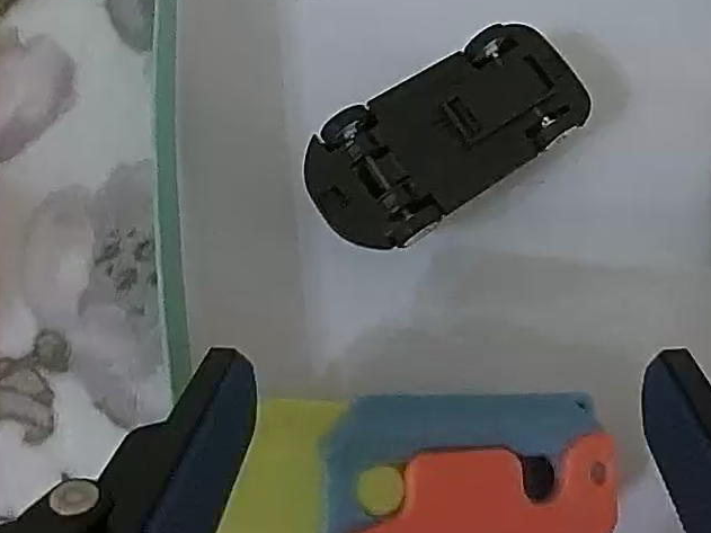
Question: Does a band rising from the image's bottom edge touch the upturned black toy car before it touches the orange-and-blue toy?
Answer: No.

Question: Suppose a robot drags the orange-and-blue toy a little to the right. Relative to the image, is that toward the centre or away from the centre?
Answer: Away from the centre.

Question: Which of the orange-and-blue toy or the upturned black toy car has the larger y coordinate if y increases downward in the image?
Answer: The orange-and-blue toy.

